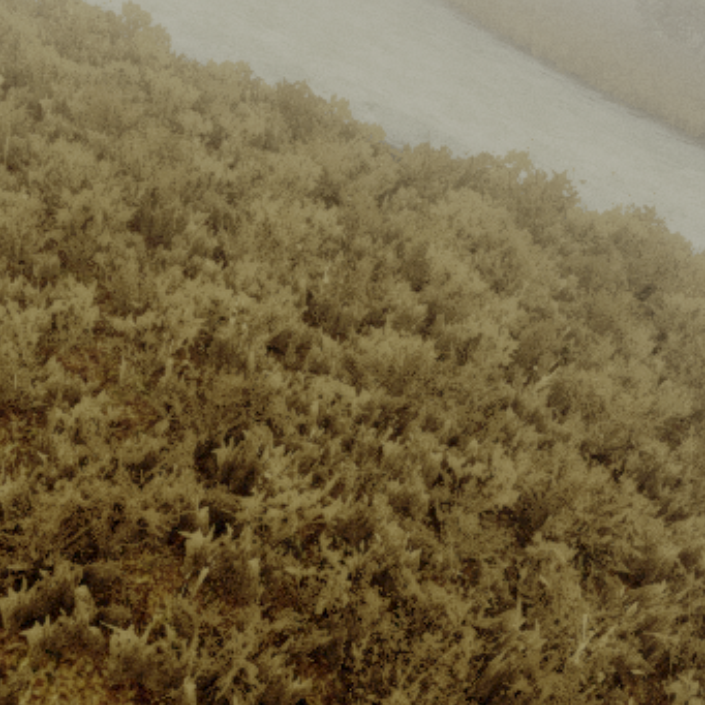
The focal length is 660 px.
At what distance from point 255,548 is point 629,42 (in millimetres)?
31784

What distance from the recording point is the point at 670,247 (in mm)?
9615

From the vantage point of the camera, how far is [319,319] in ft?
19.2

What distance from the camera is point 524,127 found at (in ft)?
46.1

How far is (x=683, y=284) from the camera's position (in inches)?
331

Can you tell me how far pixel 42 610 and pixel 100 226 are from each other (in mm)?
2701

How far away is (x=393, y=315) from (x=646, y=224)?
563cm

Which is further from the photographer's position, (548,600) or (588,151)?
(588,151)

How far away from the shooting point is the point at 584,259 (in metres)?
7.84

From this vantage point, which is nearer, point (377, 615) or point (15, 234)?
point (377, 615)

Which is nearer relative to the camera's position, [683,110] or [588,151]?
[588,151]

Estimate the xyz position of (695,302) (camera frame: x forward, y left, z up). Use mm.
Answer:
(7793, -3838, 629)

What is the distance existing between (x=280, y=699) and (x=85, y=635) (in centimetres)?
97

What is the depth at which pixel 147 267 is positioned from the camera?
489cm

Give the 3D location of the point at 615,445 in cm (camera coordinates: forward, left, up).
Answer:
(581, -213, -70)

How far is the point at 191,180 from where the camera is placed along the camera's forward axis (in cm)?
572

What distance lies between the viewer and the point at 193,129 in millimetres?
6952

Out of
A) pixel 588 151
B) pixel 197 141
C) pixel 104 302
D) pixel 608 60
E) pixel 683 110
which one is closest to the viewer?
pixel 104 302

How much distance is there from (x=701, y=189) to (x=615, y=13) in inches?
1087

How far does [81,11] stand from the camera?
24.8ft

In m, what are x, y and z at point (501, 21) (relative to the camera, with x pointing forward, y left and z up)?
(21.06, -4.96, 11.10)

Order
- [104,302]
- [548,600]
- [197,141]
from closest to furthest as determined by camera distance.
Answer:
[548,600] < [104,302] < [197,141]

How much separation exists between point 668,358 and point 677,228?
5.74 meters
